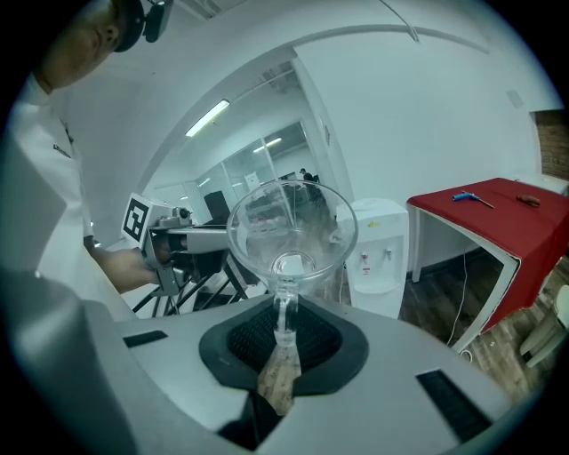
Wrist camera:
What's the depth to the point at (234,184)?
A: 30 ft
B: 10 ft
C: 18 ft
B
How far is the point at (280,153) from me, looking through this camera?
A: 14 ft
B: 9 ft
B
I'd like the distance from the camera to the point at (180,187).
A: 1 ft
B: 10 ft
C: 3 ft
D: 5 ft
B
